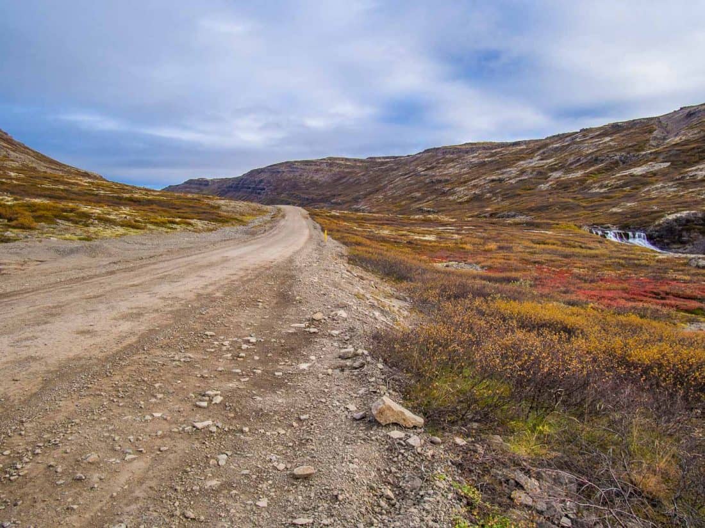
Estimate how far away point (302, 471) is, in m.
3.594
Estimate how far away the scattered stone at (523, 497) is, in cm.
345.3
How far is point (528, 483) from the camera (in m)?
3.662
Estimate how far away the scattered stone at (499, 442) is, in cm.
431.6
